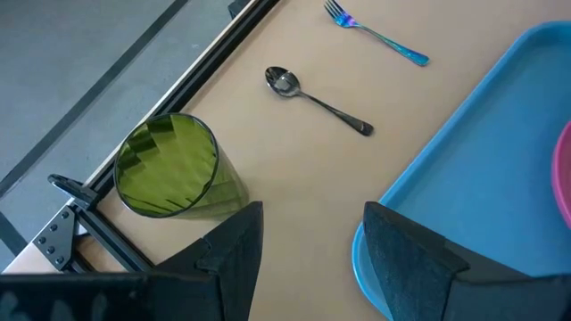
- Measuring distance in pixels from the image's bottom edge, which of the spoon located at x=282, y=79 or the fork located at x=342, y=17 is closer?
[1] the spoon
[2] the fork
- [1]
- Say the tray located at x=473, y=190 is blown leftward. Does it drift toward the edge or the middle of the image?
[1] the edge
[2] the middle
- [2]
